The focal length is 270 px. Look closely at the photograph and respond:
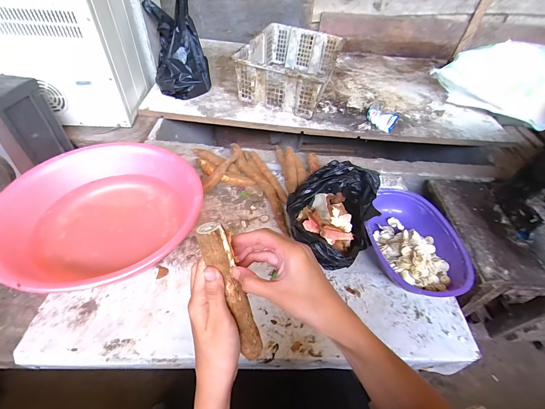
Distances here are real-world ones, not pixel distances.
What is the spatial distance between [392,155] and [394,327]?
1156mm

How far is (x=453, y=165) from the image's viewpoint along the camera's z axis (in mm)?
916

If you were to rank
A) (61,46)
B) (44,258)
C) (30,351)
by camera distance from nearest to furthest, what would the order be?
(30,351) → (44,258) → (61,46)

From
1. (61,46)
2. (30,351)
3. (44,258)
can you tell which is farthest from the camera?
(61,46)

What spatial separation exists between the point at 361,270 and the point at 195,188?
17.34 inches

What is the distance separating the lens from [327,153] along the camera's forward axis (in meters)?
1.728

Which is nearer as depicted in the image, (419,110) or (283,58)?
(419,110)

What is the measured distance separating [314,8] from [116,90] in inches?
42.91

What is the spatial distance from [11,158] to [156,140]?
37.7 centimetres

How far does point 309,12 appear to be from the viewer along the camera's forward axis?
1.382m

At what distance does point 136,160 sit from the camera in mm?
746

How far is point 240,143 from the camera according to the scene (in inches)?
64.96

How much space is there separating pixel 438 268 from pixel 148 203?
739 mm

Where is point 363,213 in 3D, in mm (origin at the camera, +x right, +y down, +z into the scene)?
(229, 23, 687)

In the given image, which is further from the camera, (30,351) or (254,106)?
(254,106)

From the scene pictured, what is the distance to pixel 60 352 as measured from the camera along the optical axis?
50.2cm

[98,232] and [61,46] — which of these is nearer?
[98,232]

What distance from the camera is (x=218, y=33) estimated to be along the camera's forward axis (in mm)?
1452

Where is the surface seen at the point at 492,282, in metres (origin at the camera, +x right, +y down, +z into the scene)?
(0.521, 0.185, 0.648)

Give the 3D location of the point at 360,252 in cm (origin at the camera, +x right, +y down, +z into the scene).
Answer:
(22.1, 12.1, 68.5)

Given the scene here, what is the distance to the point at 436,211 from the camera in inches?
27.58

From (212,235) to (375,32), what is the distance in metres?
1.599

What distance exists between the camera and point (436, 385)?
103.0cm
